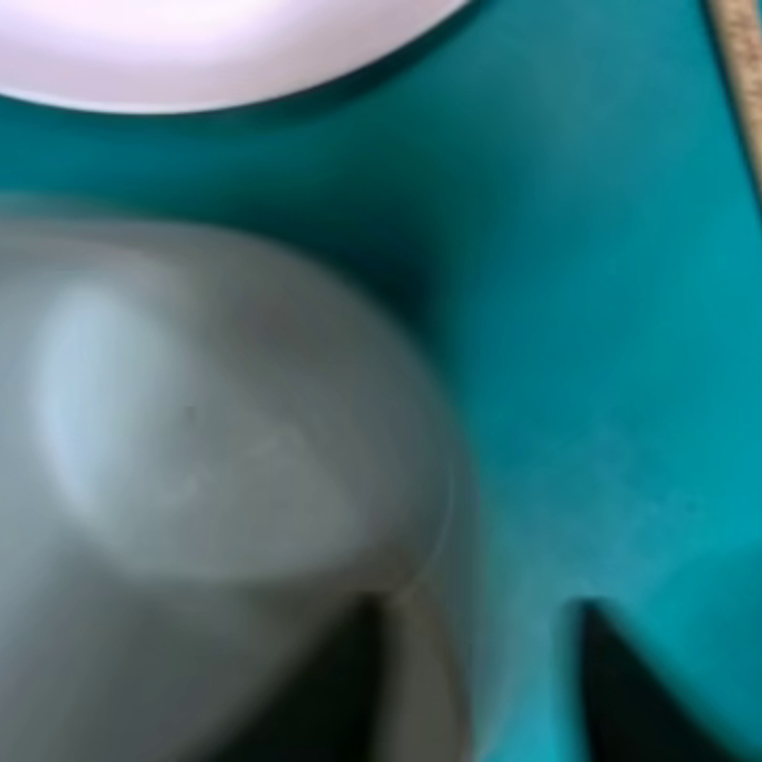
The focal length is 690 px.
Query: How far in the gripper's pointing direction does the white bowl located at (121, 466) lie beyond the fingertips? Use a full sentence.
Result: Measured along the approach axis, the fingertips are short of the white bowl located at (121, 466) by 4.8 cm.
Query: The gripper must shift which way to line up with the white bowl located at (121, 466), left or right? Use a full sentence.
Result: To center on the white bowl located at (121, 466), the arm must translate left.
